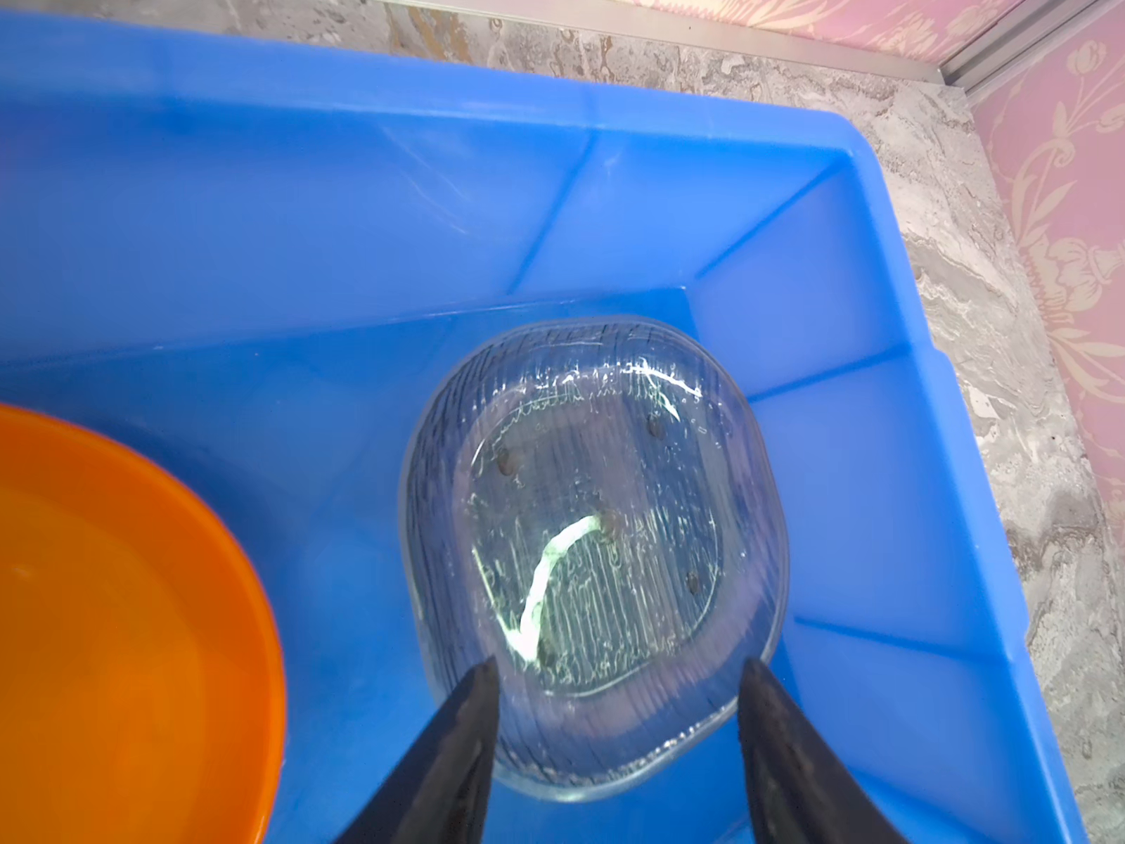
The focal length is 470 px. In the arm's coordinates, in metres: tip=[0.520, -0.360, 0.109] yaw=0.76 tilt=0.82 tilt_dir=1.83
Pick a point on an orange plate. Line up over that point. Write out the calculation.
Orange plate: at (95, 621)
Going straight down, the gripper lands at: (513, 626)
Offset right in the picture ≈ -0.100 m
Offset up in the picture ≈ 0.011 m
Picture right, in the arm's axes = (cos(yaw), sin(yaw)) = (cos(0.76), sin(0.76)) = (0.725, 0.689)
Picture up, in the arm's axes = (-sin(yaw), cos(yaw)) = (-0.689, 0.725)
Move = offset right × picture right + offset up × picture up = -0.100 × (0.725, 0.689) + 0.011 × (-0.689, 0.725) = (-0.080, -0.061) m
Target = tip + move = (0.520, -0.360) + (-0.080, -0.061) = (0.440, -0.421) m
Distance to move = √((-0.080)² + (-0.061)²) = 0.101 m
Lined up to begin with (within 0.02 m)? 0.101 ≥ 0.02, so no
